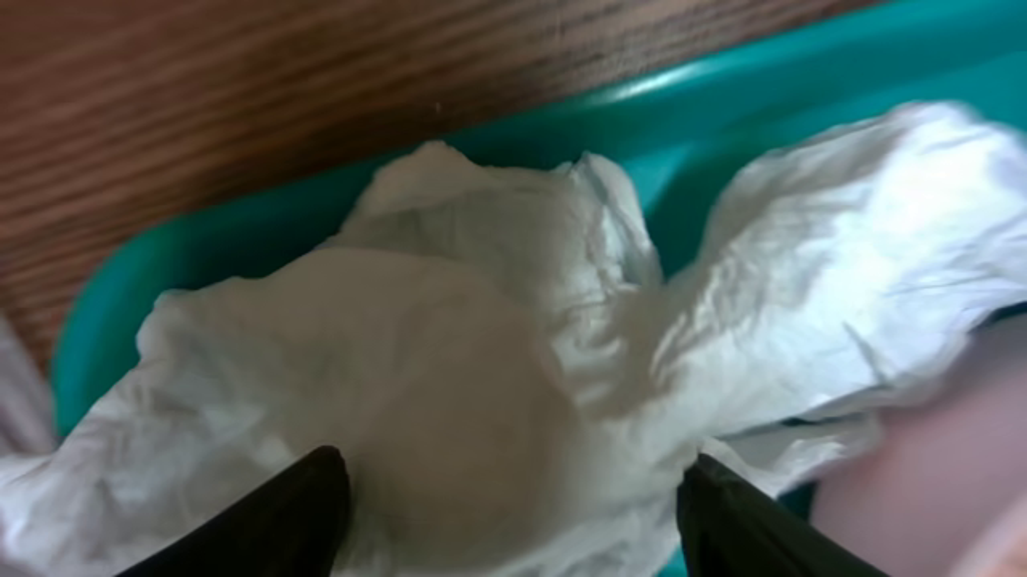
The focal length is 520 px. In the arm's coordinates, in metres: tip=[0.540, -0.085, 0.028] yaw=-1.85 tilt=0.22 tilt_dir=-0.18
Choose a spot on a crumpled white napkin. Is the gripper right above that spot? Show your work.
Crumpled white napkin: at (530, 335)
Going straight down, the gripper lands at: (511, 474)
Gap right in the picture ≈ 0.003 m
Gap up in the picture ≈ 0.027 m
Picture right, in the arm's axes = (cos(yaw), sin(yaw)) = (cos(-1.85), sin(-1.85)) = (-0.276, -0.961)
Picture up, in the arm's axes = (-sin(yaw), cos(yaw)) = (0.961, -0.276)
Move = gap right × picture right + gap up × picture up = 0.003 × (-0.276, -0.961) + 0.027 × (0.961, -0.276) = (0.025, -0.010) m
Target = tip + move = (0.540, -0.085) + (0.025, -0.010) = (0.565, -0.095) m
Length of the move = √(0.025² + (-0.010)²) = 0.027 m
Lined up (within 0.02 m)? 0.027 ≥ 0.02, so no
